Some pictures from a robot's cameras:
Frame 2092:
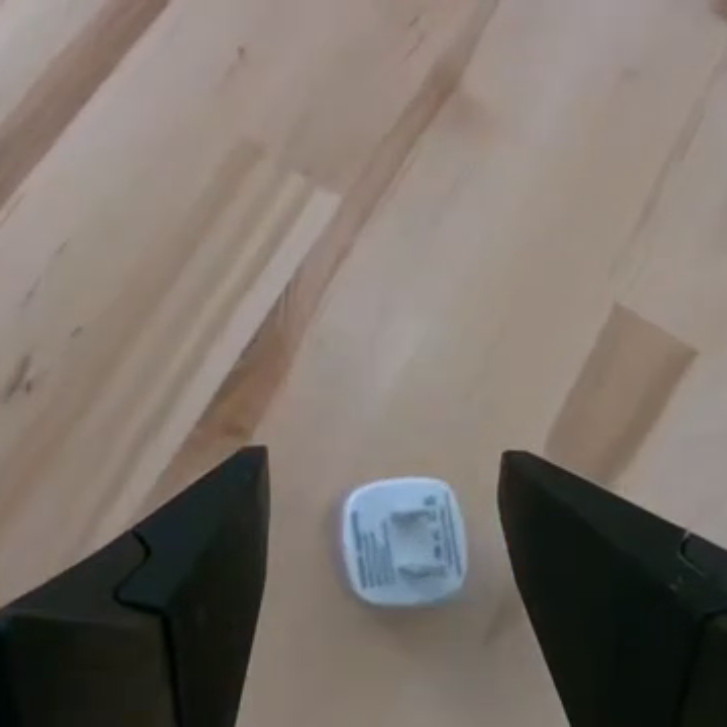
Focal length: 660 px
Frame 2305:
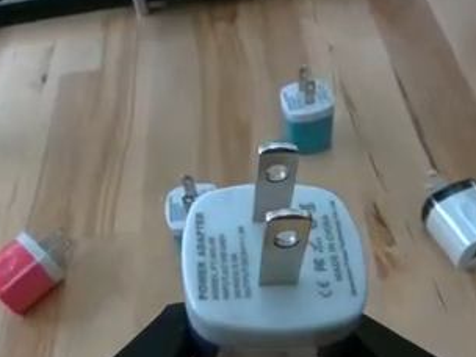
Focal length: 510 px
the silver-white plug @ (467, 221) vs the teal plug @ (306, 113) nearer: silver-white plug
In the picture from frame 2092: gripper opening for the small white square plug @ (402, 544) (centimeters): 3.0
